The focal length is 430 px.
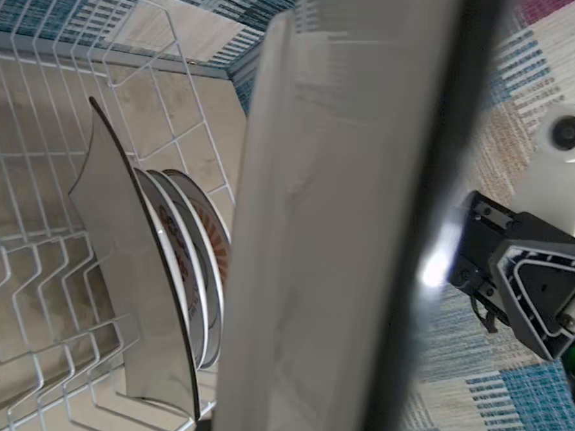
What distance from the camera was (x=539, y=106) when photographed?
2.346 ft

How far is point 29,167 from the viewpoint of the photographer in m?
0.447

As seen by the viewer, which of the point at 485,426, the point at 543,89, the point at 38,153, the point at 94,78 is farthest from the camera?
the point at 485,426

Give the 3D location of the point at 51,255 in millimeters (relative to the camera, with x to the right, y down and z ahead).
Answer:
(-252, 39, 440)

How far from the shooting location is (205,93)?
791 millimetres

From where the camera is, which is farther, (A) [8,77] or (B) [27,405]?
(A) [8,77]

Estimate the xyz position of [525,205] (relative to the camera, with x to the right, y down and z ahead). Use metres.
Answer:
(0.169, -0.008, 0.327)

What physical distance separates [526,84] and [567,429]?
21.17 inches

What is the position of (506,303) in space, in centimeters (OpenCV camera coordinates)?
(12.1, 4.5, 25.7)

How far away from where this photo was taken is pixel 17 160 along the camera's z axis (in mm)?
440

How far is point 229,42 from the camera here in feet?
2.686

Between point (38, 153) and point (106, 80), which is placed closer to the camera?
point (38, 153)

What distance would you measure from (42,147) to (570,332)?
50.7 cm

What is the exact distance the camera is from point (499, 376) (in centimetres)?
81.0

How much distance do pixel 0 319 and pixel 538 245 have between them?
1.400 feet

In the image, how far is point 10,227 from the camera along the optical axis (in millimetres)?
414

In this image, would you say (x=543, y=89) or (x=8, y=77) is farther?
(x=543, y=89)

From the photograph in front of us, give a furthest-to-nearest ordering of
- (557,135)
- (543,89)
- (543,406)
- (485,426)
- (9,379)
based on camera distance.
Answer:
(485,426)
(543,406)
(543,89)
(9,379)
(557,135)

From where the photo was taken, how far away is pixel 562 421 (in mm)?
780

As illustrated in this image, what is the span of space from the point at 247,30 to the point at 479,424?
81.1cm

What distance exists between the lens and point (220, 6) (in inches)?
27.21

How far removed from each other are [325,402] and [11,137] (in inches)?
19.60

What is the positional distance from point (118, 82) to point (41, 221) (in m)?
0.256
